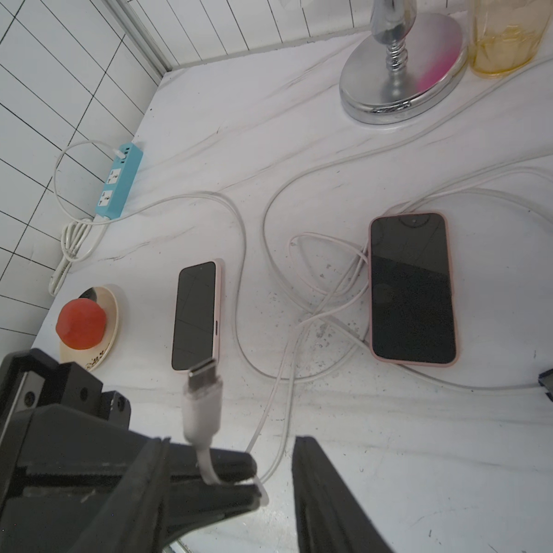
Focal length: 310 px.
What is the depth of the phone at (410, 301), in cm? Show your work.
Physical span ≈ 14.9 cm
Edge pixels: (405, 215), (415, 364)
Apparent span = √((415 - 405)² + (364 - 215)²) = 149 px
Depth = focal length × physical span / apparent span = 310 × 14.9 / 149 = 31.0 cm
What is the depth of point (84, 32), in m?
0.639
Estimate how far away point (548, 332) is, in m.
0.259
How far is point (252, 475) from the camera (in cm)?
12.2
